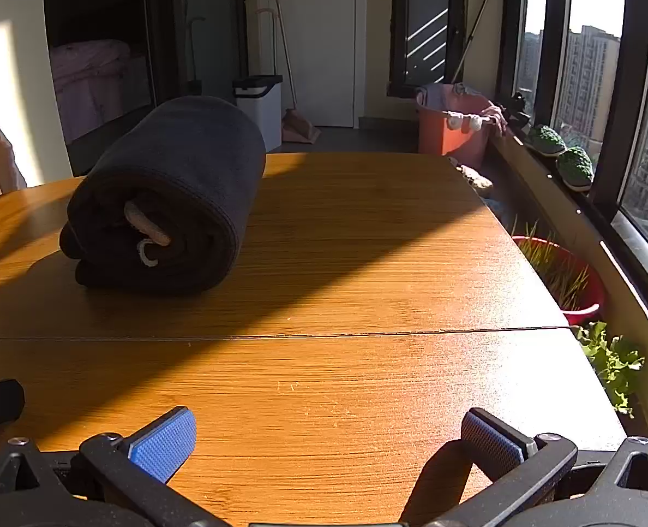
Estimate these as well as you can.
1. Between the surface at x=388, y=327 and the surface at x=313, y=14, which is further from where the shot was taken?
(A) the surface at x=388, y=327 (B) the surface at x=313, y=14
B
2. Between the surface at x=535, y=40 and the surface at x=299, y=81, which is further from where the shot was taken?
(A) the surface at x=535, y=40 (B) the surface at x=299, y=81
B
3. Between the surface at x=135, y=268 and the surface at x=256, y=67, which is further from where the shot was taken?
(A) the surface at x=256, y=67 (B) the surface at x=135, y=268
A
